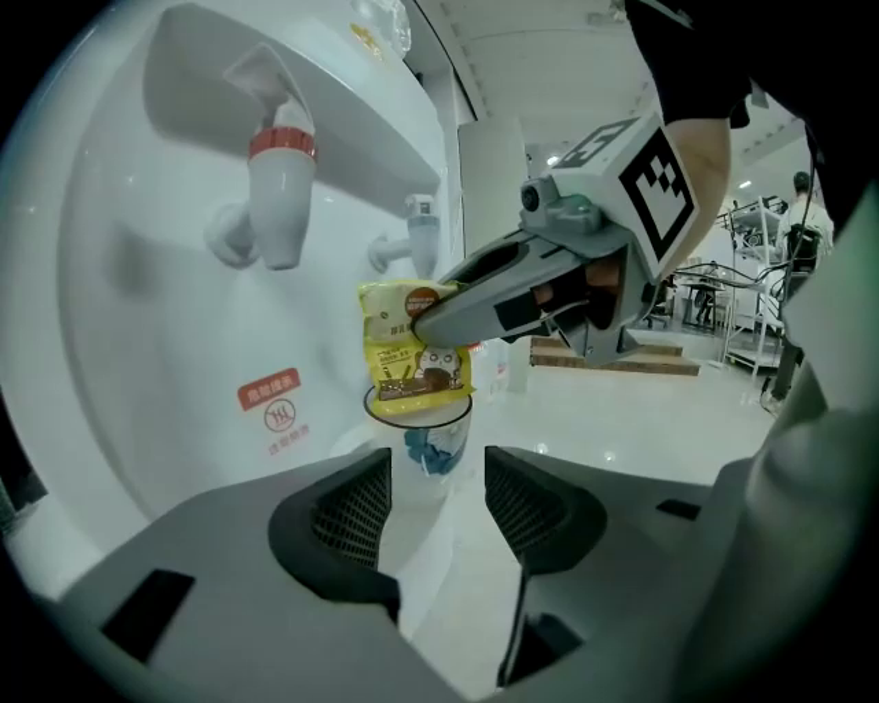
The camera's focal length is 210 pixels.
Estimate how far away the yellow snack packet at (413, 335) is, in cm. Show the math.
True size ≈ 9.5 cm
Edge pixels: (407, 280), (423, 408)
Size in pixels = √((423 − 407)² + (408 − 280)²) = 129 px
Distance from the camera = focal length × true size / size in pixels = 210 × 9.5 / 129 = 15.5 cm
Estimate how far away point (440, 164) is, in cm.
19.6
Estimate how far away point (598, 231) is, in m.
0.09
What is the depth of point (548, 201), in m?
0.11
